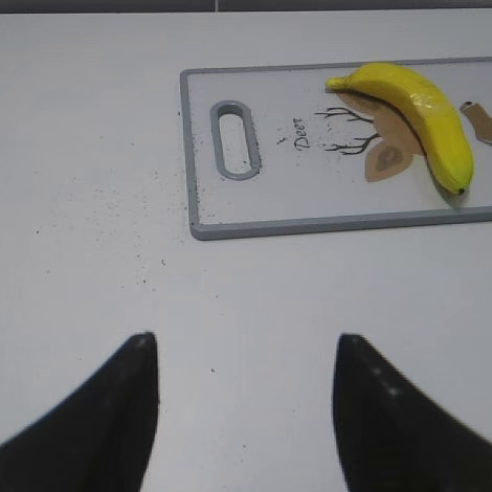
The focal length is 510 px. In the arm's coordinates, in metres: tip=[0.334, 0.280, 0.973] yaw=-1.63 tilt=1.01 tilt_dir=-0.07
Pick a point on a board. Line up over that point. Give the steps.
Board: pixel (214, 225)
Where the gripper would land: below the image
Error right in the image ≈ -0.019 m
Error up in the image ≈ 0.217 m
Image right, in the arm's axes = (cos(yaw), sin(yaw)) = (cos(-1.63), sin(-1.63)) = (-0.059, -0.998)
Image up, in the arm's axes = (-sin(yaw), cos(yaw)) = (0.998, -0.059)
Move = error right × image right + error up × image up = -0.019 × (-0.059, -0.998) + 0.217 × (0.998, -0.059) = (0.218, 0.006) m
Goal = tip + move = (0.334, 0.280) + (0.218, 0.006) = (0.552, 0.286) m
Distance to move = √(0.218² + 0.006²) = 0.218 m
Already lined up (within 0.02 m)? 0.218 ≥ 0.02, so no
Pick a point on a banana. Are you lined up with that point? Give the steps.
Banana: pixel (418, 105)
Where the gripper would land: below the image
Error right in the image ≈ 0.160 m
Error up in the image ≈ 0.329 m
Image right, in the arm's axes = (cos(yaw), sin(yaw)) = (cos(-1.63), sin(-1.63)) = (-0.059, -0.998)
Image up, in the arm's axes = (-sin(yaw), cos(yaw)) = (0.998, -0.059)
Move = error right × image right + error up × image up = 0.160 × (-0.059, -0.998) + 0.329 × (0.998, -0.059) = (0.319, -0.179) m
Goal = tip + move = (0.334, 0.280) + (0.319, -0.179) = (0.653, 0.101) m
Distance to move = √(0.319² + (-0.179)²) = 0.366 m
Lined up (within 0.02 m)? 0.366 ≥ 0.02, so no
